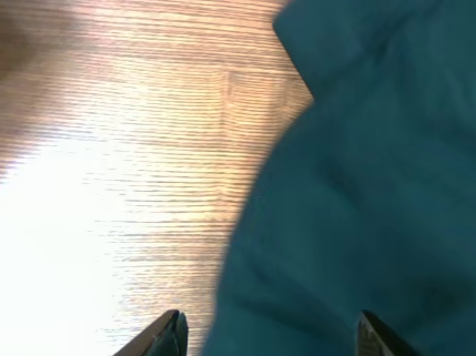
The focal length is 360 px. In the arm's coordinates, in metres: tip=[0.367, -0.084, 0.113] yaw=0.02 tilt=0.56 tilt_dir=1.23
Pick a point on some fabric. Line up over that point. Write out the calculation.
Fabric: pixel (433, 216)
Where the gripper would land: (225, 268)
Offset right in the picture ≈ 0.129 m
Offset up in the picture ≈ 0.033 m
Picture right, in the arm's axes = (cos(yaw), sin(yaw)) = (cos(0.02), sin(0.02)) = (1.000, 0.020)
Picture up, in the arm's axes = (-sin(yaw), cos(yaw)) = (-0.020, 1.000)
Move = offset right × picture right + offset up × picture up = 0.129 × (1.000, 0.020) + 0.033 × (-0.020, 1.000) = (0.128, 0.036) m
Target = tip + move = (0.367, -0.084) + (0.128, 0.036) = (0.495, -0.048) m
Length of the move = √(0.128² + 0.036²) = 0.133 m
Lined up already (within 0.02 m)? 0.133 ≥ 0.02, so no
